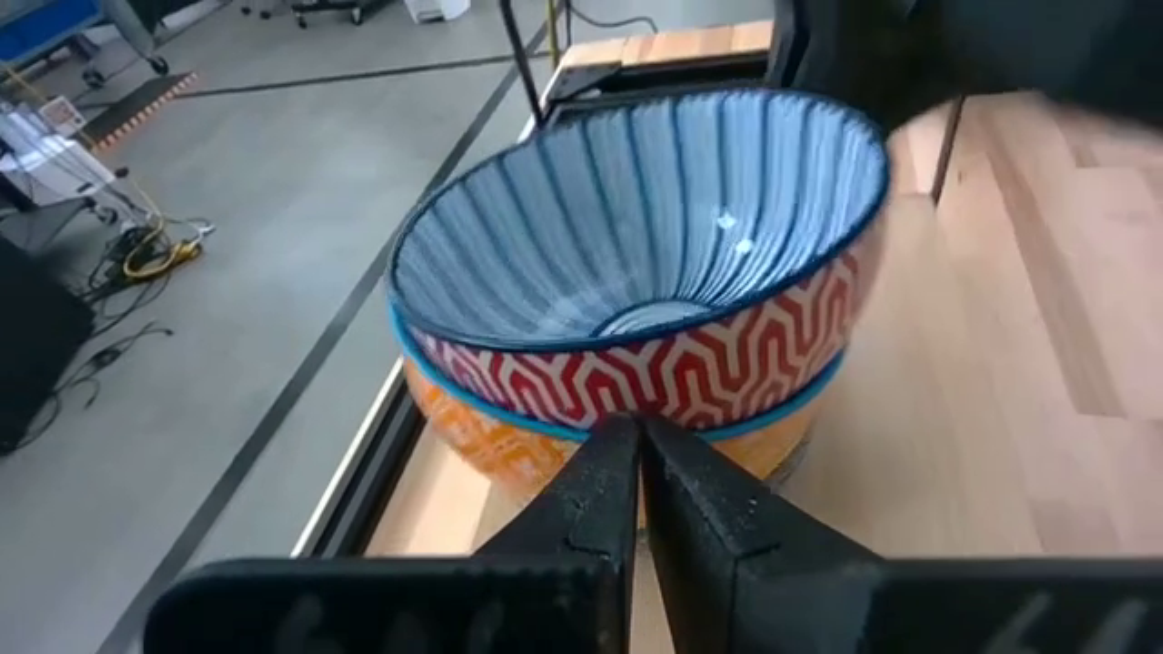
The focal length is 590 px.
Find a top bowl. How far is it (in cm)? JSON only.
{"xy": [635, 237], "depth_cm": 19.8}
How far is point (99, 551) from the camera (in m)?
1.410
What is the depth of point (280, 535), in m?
1.314
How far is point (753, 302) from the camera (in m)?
0.104
